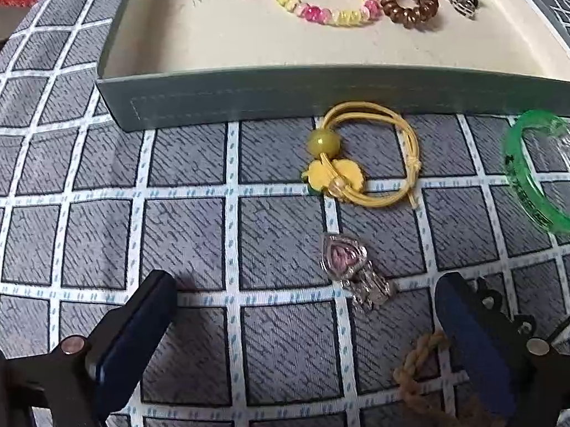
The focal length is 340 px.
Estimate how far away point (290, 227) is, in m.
0.13
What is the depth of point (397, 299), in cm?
12.2
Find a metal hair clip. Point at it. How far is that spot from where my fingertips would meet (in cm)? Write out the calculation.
Where the fingertips would meet: at (304, 268), depth ≈ 13.1 cm
Metal hair clip: at (348, 266), depth ≈ 12.3 cm
Forward = object depth - fingertip depth = 12.3 - 13.1 = -0.8 cm
Right of the fingertips ≈ 1.6 cm
Down from the fingertips ≈ -0.3 cm
Distance = sqrt(forward^2 + right^2 + down^2) = sqrt((-0.8)^2 + 1.6^2 + (-0.3)^2) = 1.8 cm
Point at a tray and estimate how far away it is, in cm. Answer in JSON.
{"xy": [191, 52], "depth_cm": 16.5}
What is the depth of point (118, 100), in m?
0.12
